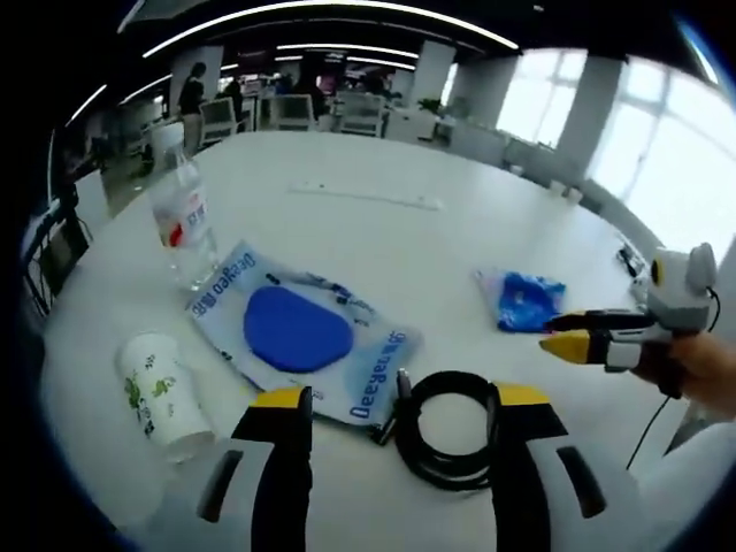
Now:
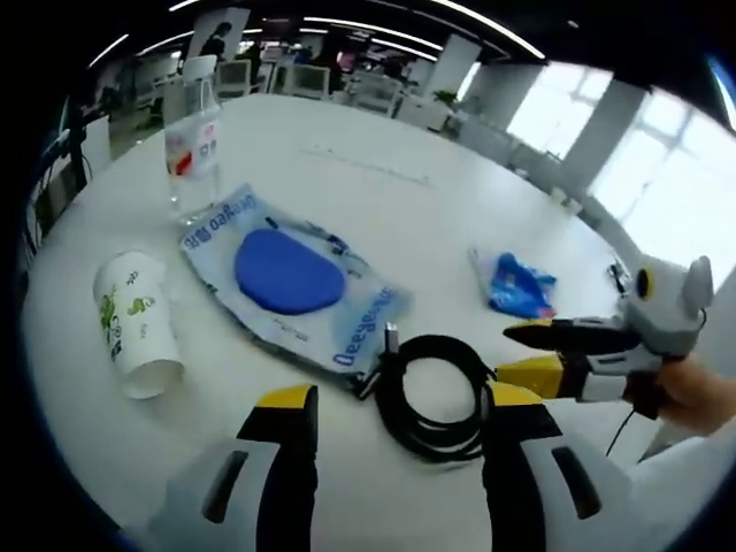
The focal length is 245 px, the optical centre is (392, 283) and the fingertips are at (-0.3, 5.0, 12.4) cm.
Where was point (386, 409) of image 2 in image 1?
[404, 450]
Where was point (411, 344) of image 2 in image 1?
[423, 384]
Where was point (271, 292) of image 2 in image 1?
[283, 353]
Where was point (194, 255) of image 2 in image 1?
[204, 323]
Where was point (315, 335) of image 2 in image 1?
[330, 391]
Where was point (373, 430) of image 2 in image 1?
[393, 472]
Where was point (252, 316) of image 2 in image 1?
[268, 380]
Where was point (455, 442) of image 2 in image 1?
[471, 471]
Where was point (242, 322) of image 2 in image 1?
[259, 387]
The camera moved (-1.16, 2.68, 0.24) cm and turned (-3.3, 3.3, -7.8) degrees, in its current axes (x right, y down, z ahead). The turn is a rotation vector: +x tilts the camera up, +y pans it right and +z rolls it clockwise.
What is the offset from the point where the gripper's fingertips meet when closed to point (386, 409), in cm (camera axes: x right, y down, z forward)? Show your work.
In image 1: (404, 450)
Lens distortion: too large to triangulate
Depth ~ 15.3 cm
Right of the camera ~ -0.4 cm
Down from the camera ~ 8.6 cm
From the fingertips = (right, down, depth) - fingertips = (-0.4, 8.6, 15.3) - (-0.3, 5.0, 12.4) = (-0.1, 3.6, 2.9) cm
Between the fingers? no
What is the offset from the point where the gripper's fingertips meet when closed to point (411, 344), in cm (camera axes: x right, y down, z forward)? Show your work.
In image 1: (423, 384)
Lens distortion: too large to triangulate
Depth ~ 19.3 cm
Right of the camera = (x - centre x) * depth / focal length = (411 - 392) * 19.3 / 245 = 1.5 cm
Down from the camera = (y - centre y) * depth / focal length = (344 - 283) * 19.3 / 245 = 4.8 cm
From the fingertips = (right, down, depth) - fingertips = (1.5, 4.8, 19.3) - (-0.3, 5.0, 12.4) = (1.8, -0.2, 6.9) cm
Between the fingers? no
